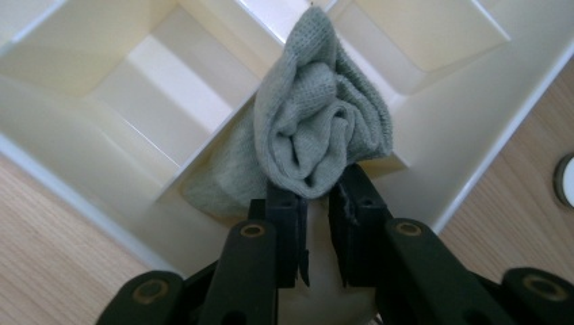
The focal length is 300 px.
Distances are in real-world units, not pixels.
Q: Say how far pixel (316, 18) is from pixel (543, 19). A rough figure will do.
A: The straight-line distance between pixel (316, 18) and pixel (543, 19) is 4 in.
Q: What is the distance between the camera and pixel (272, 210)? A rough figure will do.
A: From the lens, pixel (272, 210) is about 3 in away.
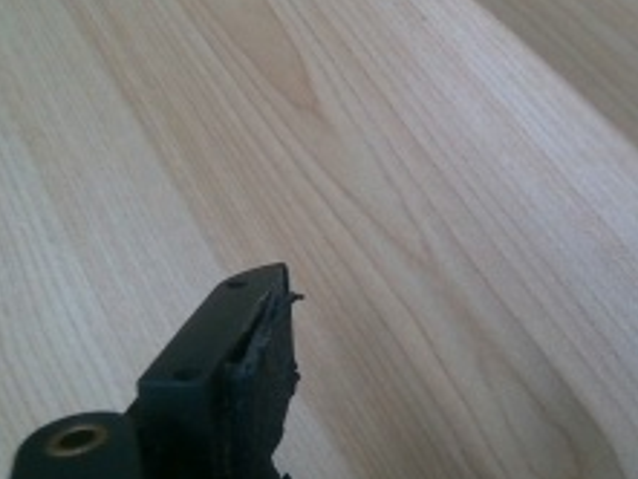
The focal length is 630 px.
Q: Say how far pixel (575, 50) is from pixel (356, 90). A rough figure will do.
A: The straight-line distance between pixel (575, 50) and pixel (356, 90) is 2 in.
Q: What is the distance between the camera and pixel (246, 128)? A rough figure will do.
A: From the lens, pixel (246, 128) is about 6 in away.
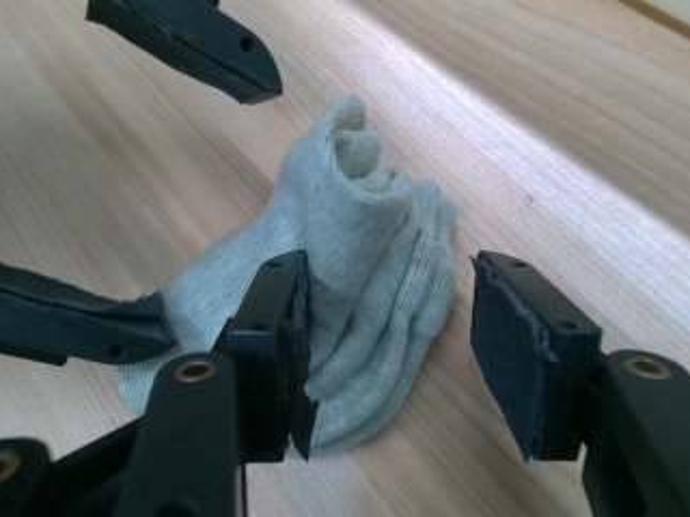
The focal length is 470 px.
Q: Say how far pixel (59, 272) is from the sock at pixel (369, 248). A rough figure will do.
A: The straight-line distance between pixel (59, 272) and the sock at pixel (369, 248) is 5 in.
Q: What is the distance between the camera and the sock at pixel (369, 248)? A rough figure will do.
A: From the lens, the sock at pixel (369, 248) is about 3 in away.
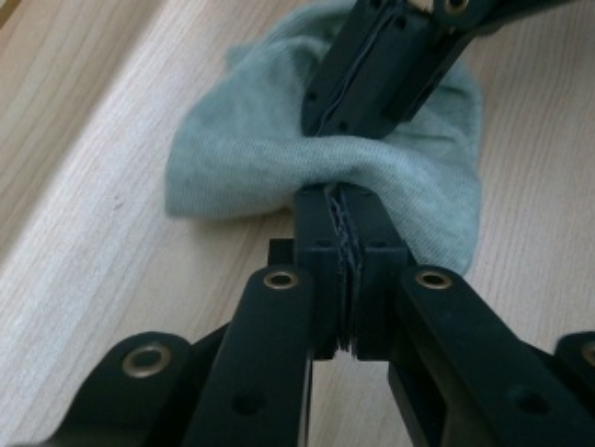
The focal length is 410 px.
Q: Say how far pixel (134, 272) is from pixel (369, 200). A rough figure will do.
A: The straight-line distance between pixel (134, 272) and pixel (369, 200) is 3 in.
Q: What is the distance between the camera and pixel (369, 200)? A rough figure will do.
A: From the lens, pixel (369, 200) is about 3 in away.
